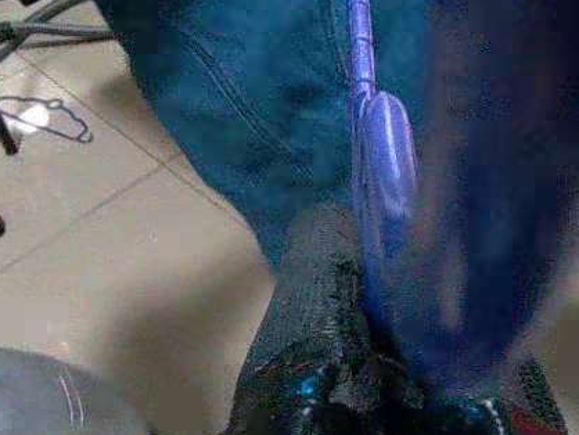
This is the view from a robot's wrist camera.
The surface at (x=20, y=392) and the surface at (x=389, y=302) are 42.5 cm apart.
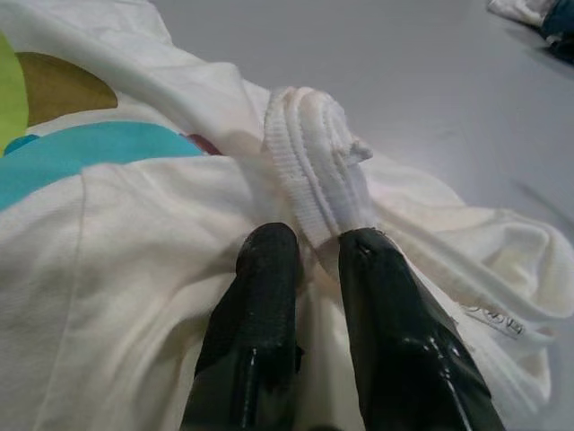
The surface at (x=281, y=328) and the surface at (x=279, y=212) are 5.1 cm apart.
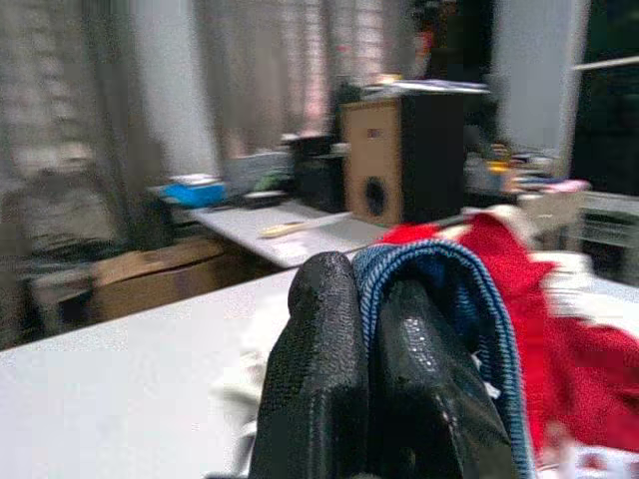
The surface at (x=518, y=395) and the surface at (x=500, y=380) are 0.5 cm apart.
